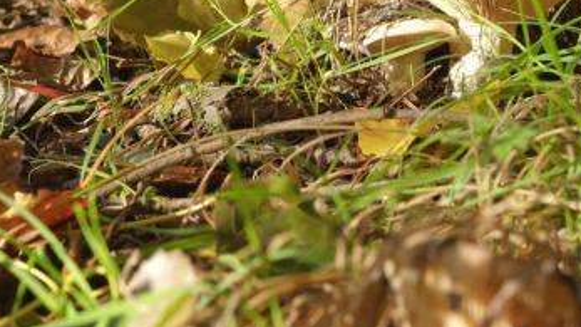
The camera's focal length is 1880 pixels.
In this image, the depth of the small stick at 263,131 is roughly 751mm.
